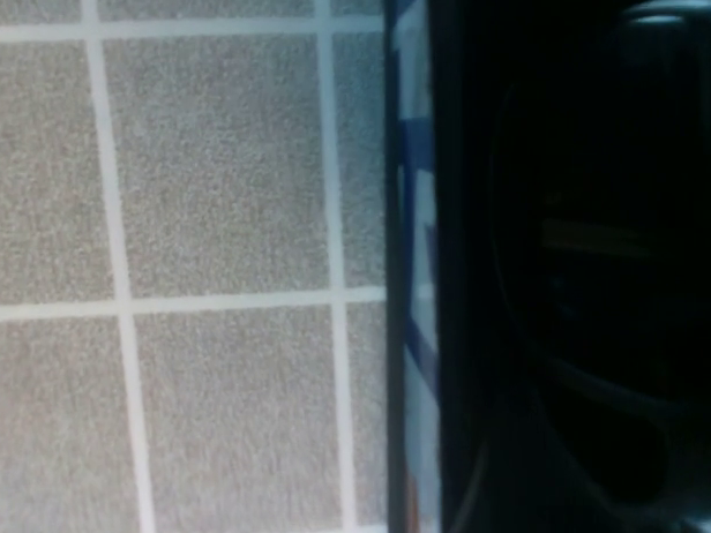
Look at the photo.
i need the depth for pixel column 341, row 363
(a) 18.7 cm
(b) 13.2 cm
(b) 13.2 cm

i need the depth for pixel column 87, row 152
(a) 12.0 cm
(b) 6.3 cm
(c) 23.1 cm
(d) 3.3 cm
(a) 12.0 cm

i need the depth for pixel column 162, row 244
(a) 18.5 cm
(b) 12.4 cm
(b) 12.4 cm

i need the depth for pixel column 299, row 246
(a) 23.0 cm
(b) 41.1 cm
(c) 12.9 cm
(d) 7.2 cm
(c) 12.9 cm

